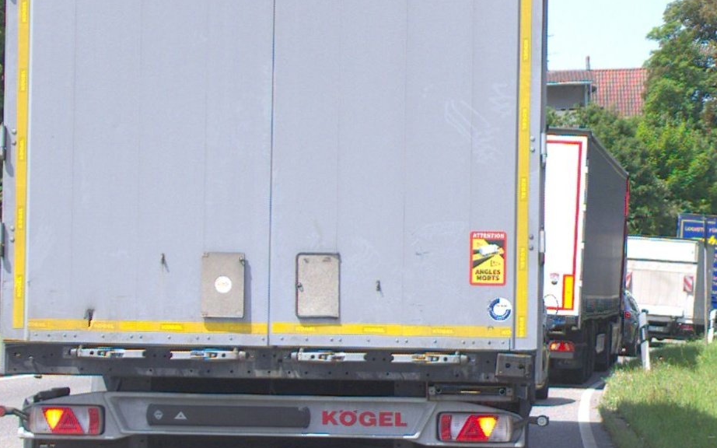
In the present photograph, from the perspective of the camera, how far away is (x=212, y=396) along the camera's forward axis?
1491 cm

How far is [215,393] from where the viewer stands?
14.9 m

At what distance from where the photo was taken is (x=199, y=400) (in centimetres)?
1409

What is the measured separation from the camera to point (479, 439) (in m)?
12.5

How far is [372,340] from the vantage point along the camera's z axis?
1231cm

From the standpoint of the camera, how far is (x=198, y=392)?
1419cm

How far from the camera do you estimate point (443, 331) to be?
1237cm

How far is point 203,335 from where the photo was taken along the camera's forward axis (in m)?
12.3

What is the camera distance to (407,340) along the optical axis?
40.4ft
